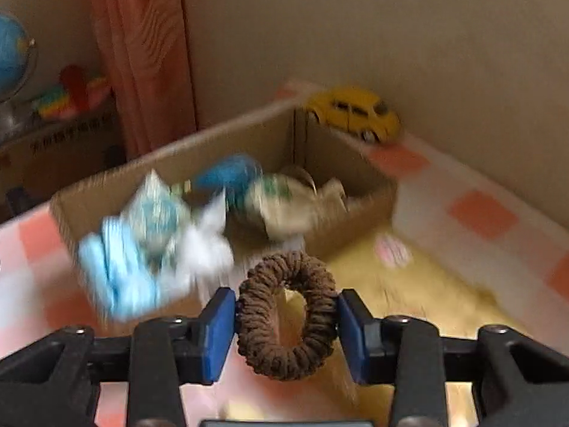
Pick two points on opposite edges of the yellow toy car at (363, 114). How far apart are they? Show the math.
Actual size ≈ 10.6 cm
Opposite edges: (314, 95), (400, 129)
Apparent size = √((400 − 314)² + (129 − 95)²) = 92 px
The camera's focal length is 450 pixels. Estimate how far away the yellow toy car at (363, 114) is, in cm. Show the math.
Distance = focal length × actual size / apparent size = 450 × 10.6 / 92 = 51.8 cm
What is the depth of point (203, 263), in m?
0.302
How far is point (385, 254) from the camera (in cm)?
27.4
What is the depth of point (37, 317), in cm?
30.8
